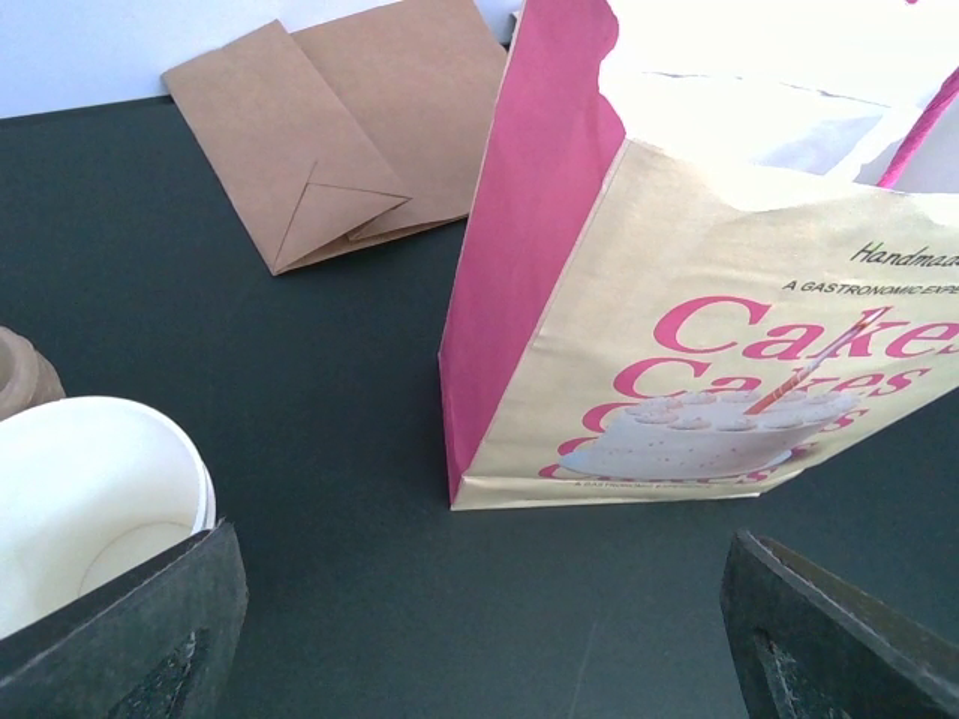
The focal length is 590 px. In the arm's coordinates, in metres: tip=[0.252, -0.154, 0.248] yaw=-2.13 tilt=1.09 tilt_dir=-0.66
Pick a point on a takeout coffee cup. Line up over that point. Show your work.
Takeout coffee cup: at (105, 483)
Where the gripper would land: (394, 713)
Gap right in the image ~ -0.135 m
Gap up in the image ~ 0.075 m
Image right, in the arm's axes = (cos(yaw), sin(yaw)) = (cos(-2.13), sin(-2.13)) = (-0.531, -0.848)
Image up, in the arm's axes = (-sin(yaw), cos(yaw)) = (0.848, -0.531)
Move = gap right * image right + gap up * image up = -0.135 * (-0.531, -0.848) + 0.075 * (0.848, -0.531) = (0.135, 0.075) m
Goal = tip + move = (0.252, -0.154) + (0.135, 0.075) = (0.387, -0.079) m
Distance to move = sqrt(0.135**2 + 0.075**2) = 0.154 m
Already lined up (within 0.02 m)? 0.154 >= 0.02, so no
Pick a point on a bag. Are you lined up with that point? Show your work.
Bag: at (684, 321)
Where the gripper would land: (394, 713)
Gap right in the image ~ 0.065 m
Gap up in the image ~ 0.084 m
Image right, in the arm's axes = (cos(yaw), sin(yaw)) = (cos(-2.13), sin(-2.13)) = (-0.531, -0.848)
Image up, in the arm's axes = (-sin(yaw), cos(yaw)) = (0.848, -0.531)
Move = gap right * image right + gap up * image up = 0.065 * (-0.531, -0.848) + 0.084 * (0.848, -0.531) = (0.037, -0.100) m
Goal = tip + move = (0.252, -0.154) + (0.037, -0.100) = (0.289, -0.254) m
Distance to move = sqrt(0.037**2 + (-0.100)**2) = 0.107 m
Lined up (within 0.02 m)? 0.107 >= 0.02, so no
